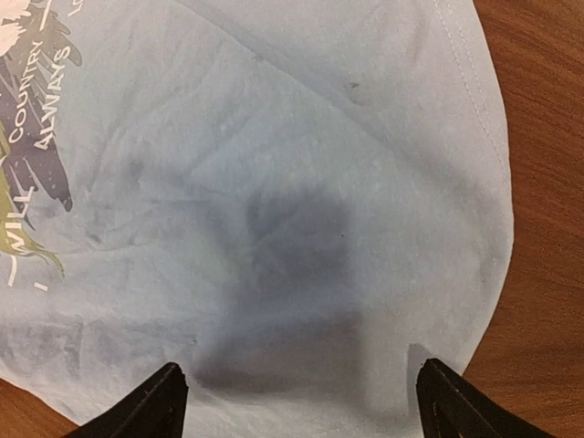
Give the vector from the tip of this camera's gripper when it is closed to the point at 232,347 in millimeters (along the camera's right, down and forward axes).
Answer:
(-27, -2, 23)

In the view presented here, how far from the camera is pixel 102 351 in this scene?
0.118m

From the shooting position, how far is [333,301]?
113mm

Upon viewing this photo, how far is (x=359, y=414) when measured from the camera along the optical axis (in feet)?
0.364

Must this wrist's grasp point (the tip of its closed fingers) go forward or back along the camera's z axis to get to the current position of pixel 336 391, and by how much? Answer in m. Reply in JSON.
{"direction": "forward", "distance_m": 0.021}

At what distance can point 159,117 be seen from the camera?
118 mm

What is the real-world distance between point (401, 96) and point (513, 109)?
62 millimetres

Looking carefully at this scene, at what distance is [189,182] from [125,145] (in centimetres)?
3.7

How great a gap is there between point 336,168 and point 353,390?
3.51 inches

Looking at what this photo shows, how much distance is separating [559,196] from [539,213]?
1.7cm

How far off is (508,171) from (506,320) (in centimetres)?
6.6

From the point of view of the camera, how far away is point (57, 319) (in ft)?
0.391

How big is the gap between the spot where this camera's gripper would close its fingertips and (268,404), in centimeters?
3.5

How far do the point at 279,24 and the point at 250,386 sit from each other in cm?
14.9

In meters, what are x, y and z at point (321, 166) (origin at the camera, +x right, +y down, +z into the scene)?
(0.009, -0.019, 0.113)

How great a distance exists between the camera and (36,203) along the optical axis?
120 millimetres

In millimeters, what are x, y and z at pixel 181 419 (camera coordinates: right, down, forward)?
(-40, 70, 86)

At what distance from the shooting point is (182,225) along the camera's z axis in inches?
4.53

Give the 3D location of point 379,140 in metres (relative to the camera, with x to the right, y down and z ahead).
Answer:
(0.031, -0.028, 0.109)

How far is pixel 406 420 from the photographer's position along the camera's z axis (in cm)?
11.0

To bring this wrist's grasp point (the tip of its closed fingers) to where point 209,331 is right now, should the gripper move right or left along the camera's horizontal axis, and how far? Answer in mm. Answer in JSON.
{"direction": "left", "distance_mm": 37}

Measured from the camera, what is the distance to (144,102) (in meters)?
0.119
